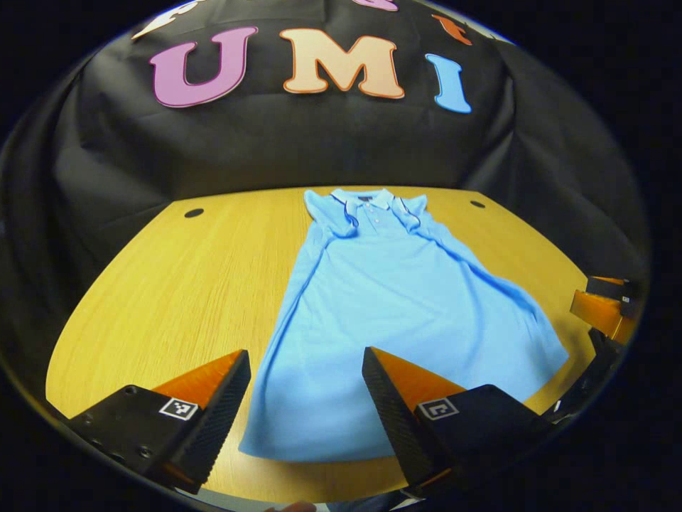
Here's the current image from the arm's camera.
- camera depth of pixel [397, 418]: 3 inches
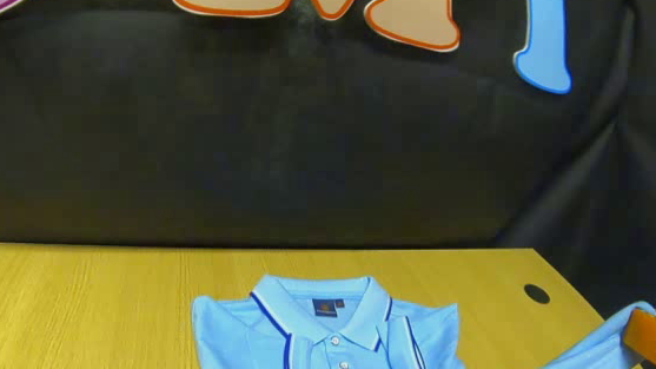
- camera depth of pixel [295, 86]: 15 inches
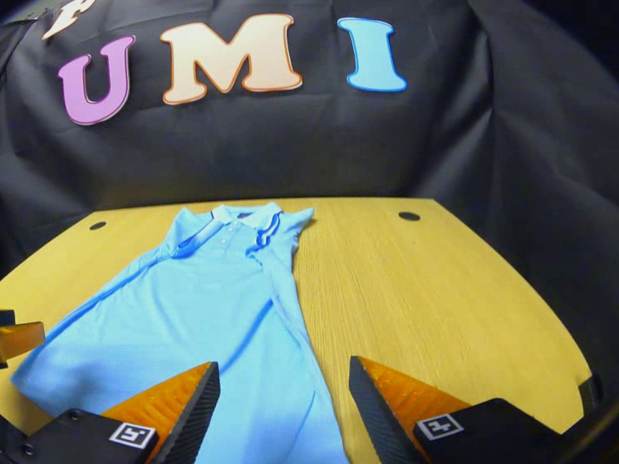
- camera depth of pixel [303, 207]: 26 inches
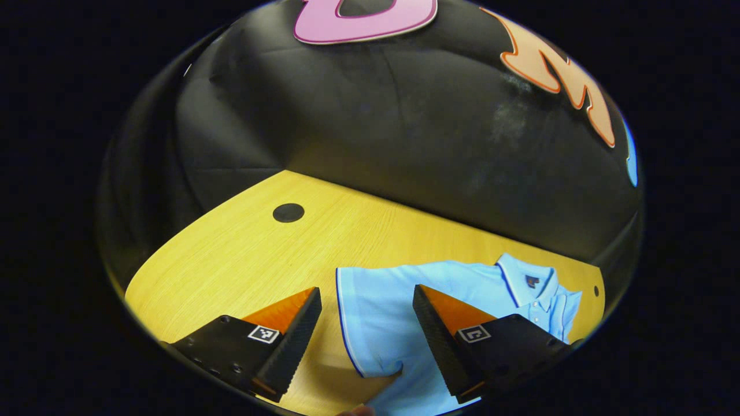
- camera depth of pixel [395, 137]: 10 inches
